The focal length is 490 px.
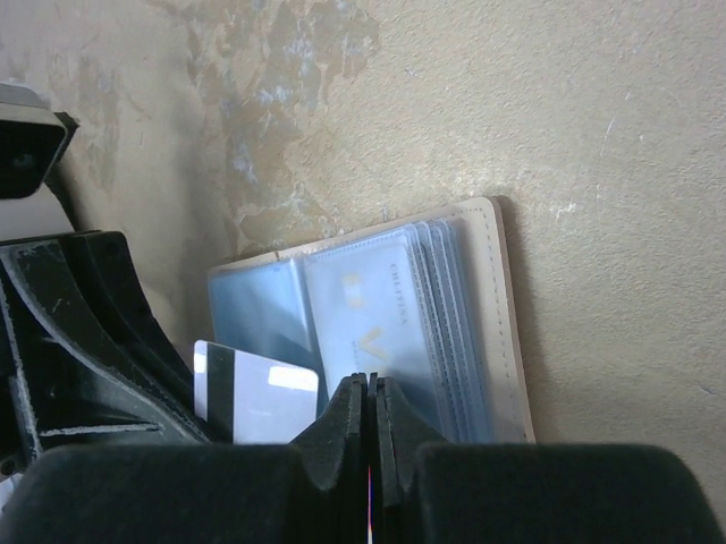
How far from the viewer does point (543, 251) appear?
0.130 m

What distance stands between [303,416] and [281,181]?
94mm

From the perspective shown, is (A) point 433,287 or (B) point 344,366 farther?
(B) point 344,366

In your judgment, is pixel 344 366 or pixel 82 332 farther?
pixel 82 332

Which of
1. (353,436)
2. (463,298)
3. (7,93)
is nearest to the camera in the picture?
(353,436)

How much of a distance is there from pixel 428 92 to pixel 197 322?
0.181m

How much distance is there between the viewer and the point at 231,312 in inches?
8.81

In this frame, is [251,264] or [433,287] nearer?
[433,287]

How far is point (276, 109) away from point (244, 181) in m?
0.038

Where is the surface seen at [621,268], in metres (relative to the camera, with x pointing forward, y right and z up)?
(0.117, 0.063, 0.001)

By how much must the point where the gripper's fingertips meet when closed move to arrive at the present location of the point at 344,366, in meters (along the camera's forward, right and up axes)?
(0.029, -0.009, 0.004)

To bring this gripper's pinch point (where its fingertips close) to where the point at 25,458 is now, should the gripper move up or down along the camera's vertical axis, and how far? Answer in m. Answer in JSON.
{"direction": "down", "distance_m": 0.039}

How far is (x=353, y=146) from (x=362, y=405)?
9.4 cm

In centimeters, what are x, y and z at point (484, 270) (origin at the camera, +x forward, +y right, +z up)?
(13.9, 3.5, 0.0)

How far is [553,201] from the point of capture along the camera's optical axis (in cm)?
12.7

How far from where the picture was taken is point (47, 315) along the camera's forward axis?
0.626ft

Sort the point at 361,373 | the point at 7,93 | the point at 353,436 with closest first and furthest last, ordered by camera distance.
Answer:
1. the point at 353,436
2. the point at 361,373
3. the point at 7,93

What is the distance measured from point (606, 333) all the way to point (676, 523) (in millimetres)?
100

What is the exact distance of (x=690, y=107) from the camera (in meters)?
0.103

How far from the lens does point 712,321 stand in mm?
105

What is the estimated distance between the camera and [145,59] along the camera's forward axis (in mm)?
276

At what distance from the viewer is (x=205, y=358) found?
0.635ft

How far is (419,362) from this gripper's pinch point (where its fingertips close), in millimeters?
19

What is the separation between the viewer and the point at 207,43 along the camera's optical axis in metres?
0.232

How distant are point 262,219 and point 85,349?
8.7 centimetres

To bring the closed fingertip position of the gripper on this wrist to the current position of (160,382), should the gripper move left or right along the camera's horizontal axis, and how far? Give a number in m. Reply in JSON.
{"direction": "left", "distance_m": 0.086}

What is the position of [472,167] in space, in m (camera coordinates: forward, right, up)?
(0.142, 0.032, 0.030)
